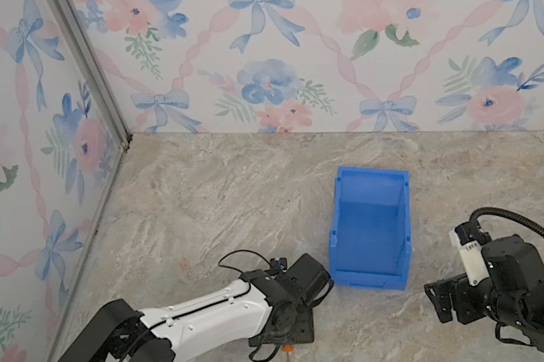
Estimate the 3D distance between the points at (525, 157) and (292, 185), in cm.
58.6
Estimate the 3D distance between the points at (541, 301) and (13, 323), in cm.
85.3
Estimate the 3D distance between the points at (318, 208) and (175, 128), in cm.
45.7
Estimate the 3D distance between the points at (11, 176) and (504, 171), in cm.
103.4
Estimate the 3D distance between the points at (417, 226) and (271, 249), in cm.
32.6
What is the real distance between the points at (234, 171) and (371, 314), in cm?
47.6
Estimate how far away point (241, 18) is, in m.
1.010
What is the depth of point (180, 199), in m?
1.104
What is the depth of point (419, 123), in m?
1.243
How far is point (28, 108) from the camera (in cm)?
87.5
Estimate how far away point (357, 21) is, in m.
1.016
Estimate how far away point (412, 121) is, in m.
1.230
